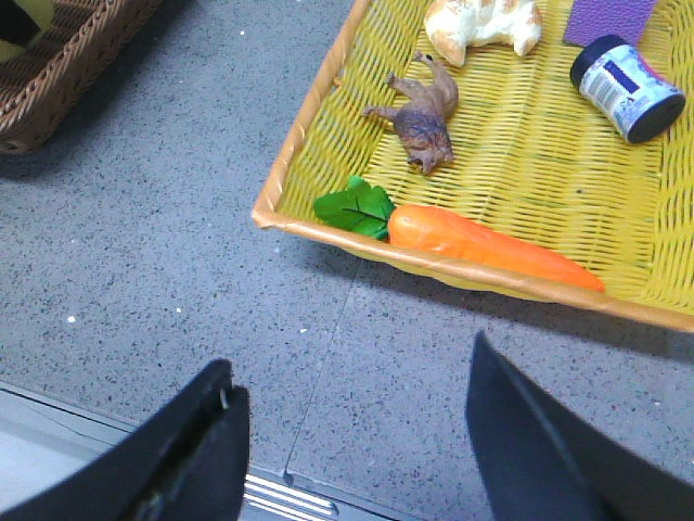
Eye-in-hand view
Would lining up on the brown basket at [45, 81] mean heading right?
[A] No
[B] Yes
[A]
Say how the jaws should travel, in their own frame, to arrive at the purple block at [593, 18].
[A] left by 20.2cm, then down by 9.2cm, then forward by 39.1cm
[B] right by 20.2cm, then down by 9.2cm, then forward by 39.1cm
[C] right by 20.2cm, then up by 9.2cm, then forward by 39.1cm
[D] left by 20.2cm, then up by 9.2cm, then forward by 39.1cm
[C]
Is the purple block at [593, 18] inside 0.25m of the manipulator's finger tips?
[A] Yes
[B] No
[B]
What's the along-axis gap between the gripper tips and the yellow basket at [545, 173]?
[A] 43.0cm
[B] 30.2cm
[B]
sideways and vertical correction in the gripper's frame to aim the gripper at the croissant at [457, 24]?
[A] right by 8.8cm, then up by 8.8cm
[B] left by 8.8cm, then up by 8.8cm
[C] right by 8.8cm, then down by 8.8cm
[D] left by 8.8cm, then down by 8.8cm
[A]
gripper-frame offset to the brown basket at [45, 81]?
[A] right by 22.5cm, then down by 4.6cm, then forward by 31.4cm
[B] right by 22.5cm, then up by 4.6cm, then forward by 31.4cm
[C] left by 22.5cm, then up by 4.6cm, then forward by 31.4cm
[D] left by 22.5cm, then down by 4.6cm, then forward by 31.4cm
[C]
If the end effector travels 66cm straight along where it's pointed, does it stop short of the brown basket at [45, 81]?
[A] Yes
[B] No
[B]
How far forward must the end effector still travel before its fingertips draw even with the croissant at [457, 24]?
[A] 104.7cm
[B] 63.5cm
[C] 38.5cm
[C]
